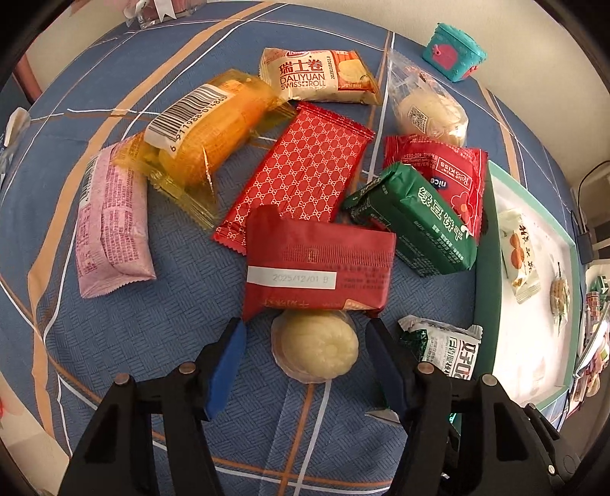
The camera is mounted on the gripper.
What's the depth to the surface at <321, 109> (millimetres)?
141 mm.
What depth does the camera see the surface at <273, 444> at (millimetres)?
105 mm.
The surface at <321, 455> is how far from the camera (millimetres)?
107 mm.
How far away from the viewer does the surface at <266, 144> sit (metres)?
0.142 m.
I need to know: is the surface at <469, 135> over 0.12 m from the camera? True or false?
True.
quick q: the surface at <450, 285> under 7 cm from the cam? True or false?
False.
